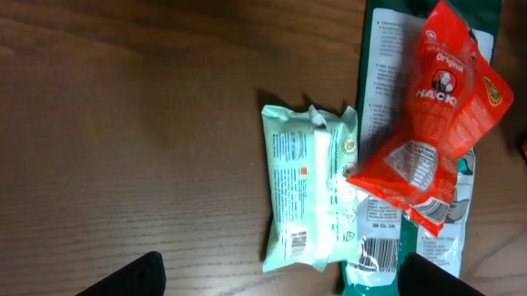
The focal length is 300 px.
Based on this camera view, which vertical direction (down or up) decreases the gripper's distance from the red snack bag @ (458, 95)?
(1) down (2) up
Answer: 2
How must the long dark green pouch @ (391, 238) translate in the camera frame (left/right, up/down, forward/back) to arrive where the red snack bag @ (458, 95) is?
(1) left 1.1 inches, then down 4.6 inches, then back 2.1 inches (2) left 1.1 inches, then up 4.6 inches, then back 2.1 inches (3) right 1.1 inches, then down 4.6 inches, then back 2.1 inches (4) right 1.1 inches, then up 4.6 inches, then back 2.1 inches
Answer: 4
